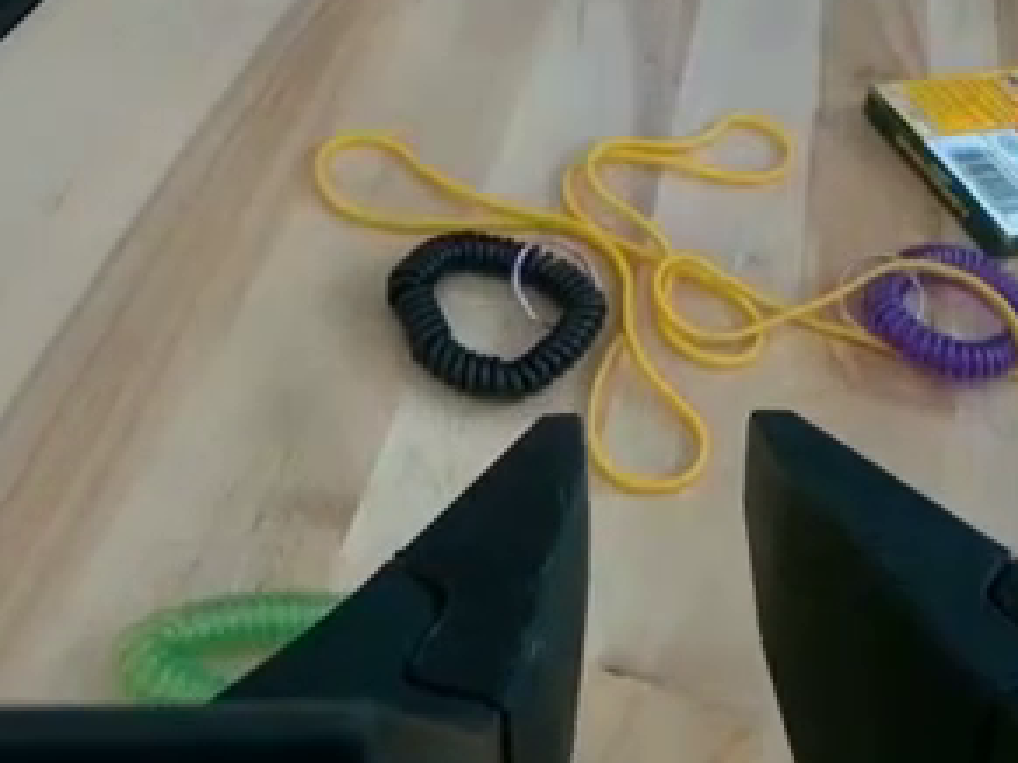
The span of the black coil at x=460, y=253 from edge to edge is 0.049 meters.
The camera's distance to the purple coil at x=956, y=358 comes out to 0.297 meters.
Comparing the green coil at x=194, y=645 with the black coil at x=460, y=253, the object at greater depth is the black coil.
